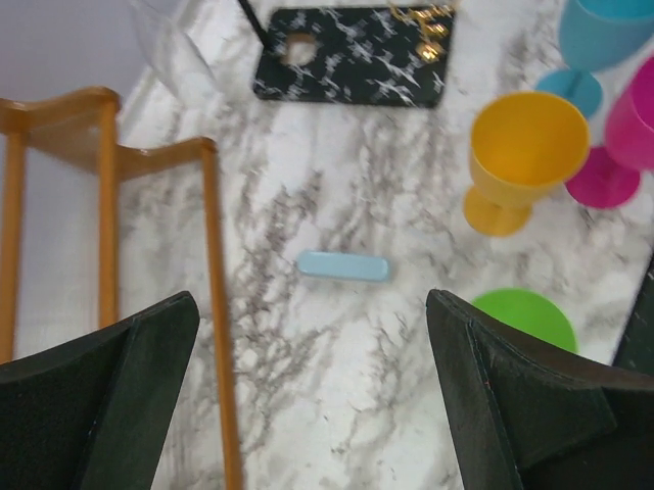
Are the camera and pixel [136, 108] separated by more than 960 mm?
no
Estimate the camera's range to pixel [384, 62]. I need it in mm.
515 mm
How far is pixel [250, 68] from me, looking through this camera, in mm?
590 mm
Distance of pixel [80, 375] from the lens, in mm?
79 mm
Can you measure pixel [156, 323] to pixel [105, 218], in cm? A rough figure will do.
33 cm
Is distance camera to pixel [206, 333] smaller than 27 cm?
no
